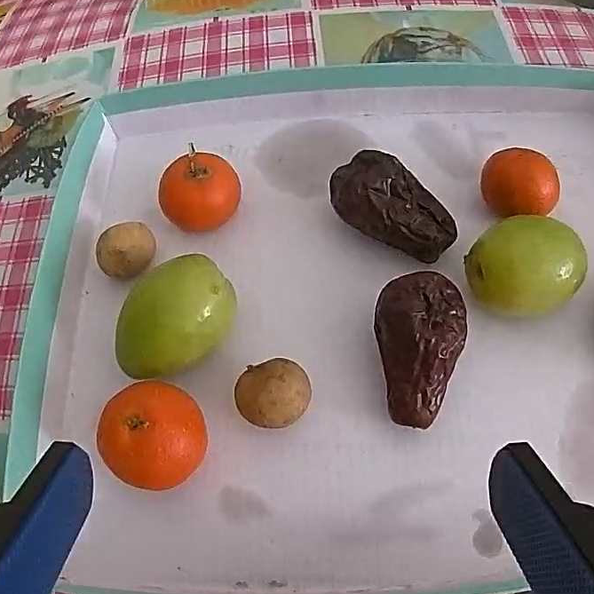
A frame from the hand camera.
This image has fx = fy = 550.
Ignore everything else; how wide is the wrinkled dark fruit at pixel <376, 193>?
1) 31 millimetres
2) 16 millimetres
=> 1
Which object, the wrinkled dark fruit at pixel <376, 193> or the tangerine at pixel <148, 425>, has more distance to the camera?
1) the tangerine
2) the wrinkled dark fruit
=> 2
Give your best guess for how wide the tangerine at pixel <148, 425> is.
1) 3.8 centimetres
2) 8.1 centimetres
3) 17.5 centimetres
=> 1
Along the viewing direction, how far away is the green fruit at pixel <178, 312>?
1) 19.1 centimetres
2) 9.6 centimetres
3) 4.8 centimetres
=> 1
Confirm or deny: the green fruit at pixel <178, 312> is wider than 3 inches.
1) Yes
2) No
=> 2
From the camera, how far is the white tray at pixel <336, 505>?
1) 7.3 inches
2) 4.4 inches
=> 1
